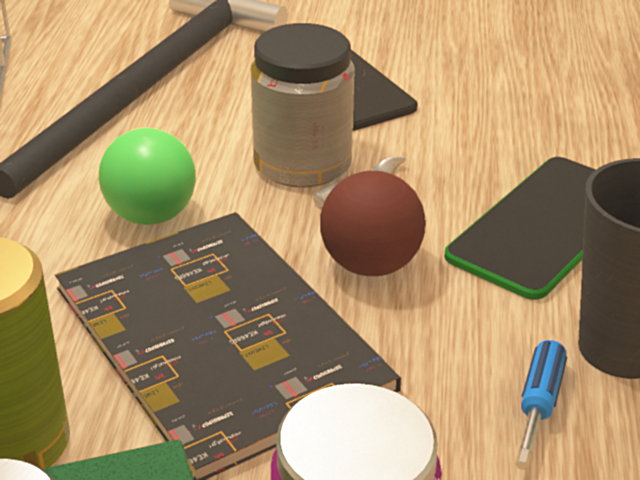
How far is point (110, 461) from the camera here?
1.894 feet

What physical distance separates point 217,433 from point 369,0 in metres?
0.590

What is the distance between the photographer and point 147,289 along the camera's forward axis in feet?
2.398

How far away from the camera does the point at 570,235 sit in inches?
30.99

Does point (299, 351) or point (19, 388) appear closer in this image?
point (19, 388)

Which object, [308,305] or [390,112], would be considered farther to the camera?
[390,112]

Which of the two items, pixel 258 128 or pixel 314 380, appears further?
pixel 258 128

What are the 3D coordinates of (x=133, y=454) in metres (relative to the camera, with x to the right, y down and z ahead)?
(-0.094, 0.108, 0.581)

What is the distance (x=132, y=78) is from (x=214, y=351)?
0.326m

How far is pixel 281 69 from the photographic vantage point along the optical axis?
789 millimetres

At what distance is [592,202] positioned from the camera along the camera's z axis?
0.633 m

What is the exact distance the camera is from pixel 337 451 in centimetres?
48.7

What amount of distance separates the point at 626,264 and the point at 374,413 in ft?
0.655

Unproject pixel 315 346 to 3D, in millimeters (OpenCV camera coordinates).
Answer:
(-3, 63, 689)

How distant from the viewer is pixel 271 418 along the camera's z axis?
0.640m

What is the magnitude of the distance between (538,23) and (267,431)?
1.903ft

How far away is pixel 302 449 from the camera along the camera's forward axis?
0.488 m

